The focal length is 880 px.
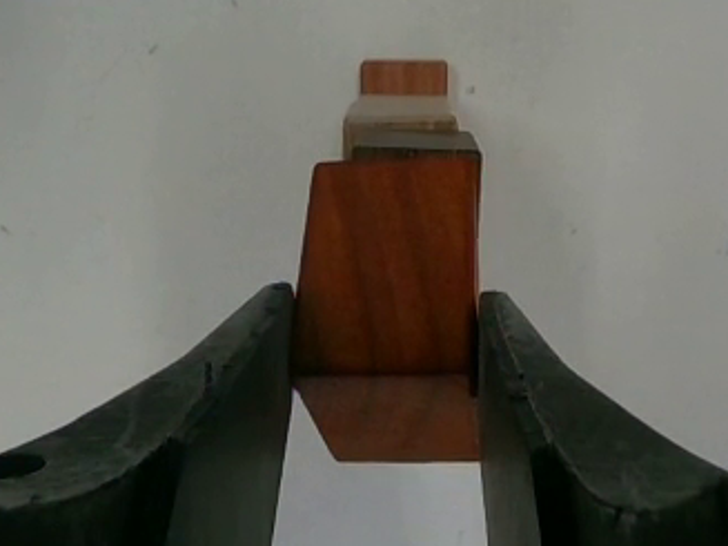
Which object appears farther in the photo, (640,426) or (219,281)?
(219,281)

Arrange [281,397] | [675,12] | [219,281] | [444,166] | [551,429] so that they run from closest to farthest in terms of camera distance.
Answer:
[551,429], [281,397], [444,166], [675,12], [219,281]

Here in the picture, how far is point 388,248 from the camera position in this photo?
0.146 metres

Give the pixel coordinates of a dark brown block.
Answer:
(412, 139)

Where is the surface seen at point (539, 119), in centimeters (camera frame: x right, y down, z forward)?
(6.3, -5.5, 30.8)

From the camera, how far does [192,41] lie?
1.002 feet

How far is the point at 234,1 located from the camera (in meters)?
0.300

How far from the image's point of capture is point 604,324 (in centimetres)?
33.1

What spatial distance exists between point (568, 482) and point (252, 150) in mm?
261

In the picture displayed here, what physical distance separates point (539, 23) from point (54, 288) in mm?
204

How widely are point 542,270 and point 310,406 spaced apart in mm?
194

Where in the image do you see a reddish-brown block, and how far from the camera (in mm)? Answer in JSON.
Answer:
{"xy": [386, 266], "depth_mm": 144}

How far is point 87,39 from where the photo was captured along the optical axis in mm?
307

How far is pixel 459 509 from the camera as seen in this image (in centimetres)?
35.9

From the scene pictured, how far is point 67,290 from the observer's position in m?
0.338

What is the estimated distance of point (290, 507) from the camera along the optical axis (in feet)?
1.189

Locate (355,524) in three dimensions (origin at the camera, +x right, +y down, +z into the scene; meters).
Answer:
(-0.003, 0.101, 0.364)

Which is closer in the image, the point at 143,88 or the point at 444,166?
the point at 444,166

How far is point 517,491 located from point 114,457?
1.48 inches
